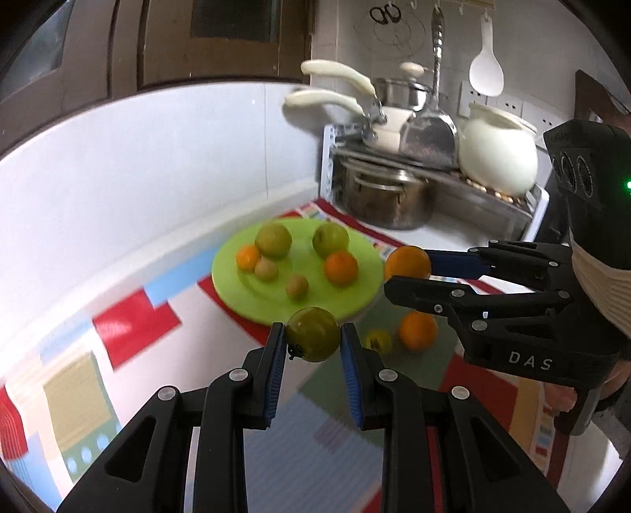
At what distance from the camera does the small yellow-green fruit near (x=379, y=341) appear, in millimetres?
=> 211 mm
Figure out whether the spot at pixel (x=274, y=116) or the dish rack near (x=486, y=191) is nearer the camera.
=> The dish rack near (x=486, y=191)
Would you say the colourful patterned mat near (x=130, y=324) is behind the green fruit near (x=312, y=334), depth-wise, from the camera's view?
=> Yes
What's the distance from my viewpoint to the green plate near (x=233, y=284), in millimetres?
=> 277 mm
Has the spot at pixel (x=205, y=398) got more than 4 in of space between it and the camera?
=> No
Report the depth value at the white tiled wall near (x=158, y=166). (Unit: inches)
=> 9.1 in
